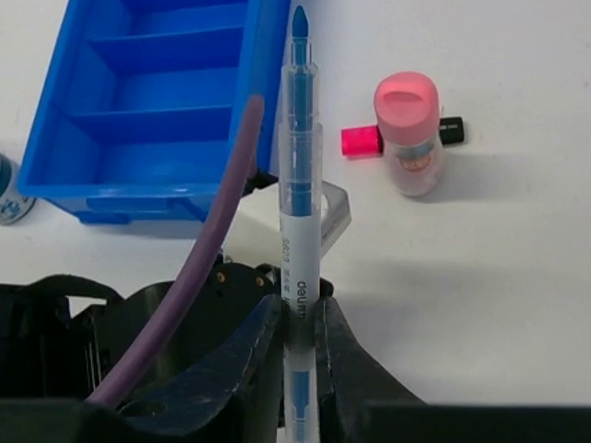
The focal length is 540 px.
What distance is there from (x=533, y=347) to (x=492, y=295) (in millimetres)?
48

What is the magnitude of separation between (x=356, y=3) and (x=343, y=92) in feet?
0.344

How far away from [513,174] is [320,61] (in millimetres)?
215

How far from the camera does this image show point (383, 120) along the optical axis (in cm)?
35.3

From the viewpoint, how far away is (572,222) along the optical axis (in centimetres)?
41.2

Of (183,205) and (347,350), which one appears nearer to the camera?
(347,350)

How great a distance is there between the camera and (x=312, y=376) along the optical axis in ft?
0.288

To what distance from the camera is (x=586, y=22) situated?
18.51 inches

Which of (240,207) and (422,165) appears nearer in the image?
(240,207)

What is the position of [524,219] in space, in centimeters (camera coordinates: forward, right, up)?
(42.3, 18.3, 0.2)

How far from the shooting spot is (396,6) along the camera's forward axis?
0.530 m

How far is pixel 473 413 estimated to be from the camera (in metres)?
0.032

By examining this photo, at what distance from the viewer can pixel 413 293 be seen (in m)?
0.426

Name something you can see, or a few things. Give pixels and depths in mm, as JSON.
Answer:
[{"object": "pen", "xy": [298, 175], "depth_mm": 125}, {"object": "tray", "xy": [116, 200], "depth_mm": 439}]

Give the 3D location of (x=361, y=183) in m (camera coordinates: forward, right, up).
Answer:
(0.473, 0.058, 0.033)

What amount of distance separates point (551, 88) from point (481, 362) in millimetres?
242

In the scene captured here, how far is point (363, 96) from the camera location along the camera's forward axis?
50.4 centimetres

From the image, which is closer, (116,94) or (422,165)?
(422,165)
